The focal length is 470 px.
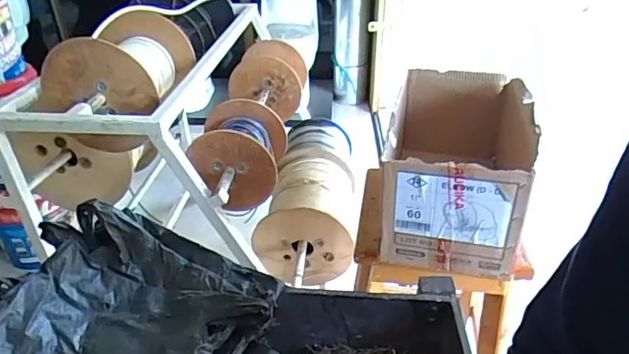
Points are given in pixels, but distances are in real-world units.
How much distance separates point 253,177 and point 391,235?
0.415 meters

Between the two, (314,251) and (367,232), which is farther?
(314,251)

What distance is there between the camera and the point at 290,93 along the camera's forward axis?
1.509m

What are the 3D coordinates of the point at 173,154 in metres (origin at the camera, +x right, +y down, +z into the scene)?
(-0.277, -0.044, 0.928)

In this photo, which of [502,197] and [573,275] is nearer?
[573,275]

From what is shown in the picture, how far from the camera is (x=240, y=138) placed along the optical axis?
105.4cm

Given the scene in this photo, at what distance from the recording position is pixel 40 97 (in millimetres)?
1088

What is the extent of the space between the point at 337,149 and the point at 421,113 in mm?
713

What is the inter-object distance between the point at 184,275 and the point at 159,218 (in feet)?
5.573

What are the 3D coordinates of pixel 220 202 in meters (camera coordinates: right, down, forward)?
(-0.195, 0.053, 0.982)

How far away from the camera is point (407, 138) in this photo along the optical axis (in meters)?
1.129

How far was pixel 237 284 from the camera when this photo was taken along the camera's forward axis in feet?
2.019

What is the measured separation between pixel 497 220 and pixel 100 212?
57.3 centimetres

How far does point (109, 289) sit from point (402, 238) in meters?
0.451

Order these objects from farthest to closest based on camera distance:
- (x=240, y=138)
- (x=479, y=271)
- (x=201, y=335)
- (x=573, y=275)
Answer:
(x=240, y=138) → (x=479, y=271) → (x=201, y=335) → (x=573, y=275)

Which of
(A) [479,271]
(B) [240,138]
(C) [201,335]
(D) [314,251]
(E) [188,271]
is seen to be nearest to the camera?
(C) [201,335]

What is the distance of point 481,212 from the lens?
0.724 metres

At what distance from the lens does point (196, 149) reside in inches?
42.59

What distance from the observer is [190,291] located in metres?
0.613

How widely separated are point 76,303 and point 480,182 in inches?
22.50

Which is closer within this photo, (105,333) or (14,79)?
(105,333)

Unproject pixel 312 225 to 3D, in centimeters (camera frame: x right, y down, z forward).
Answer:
(-0.4, 13.9, 137.1)

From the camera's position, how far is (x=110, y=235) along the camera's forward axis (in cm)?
64.3
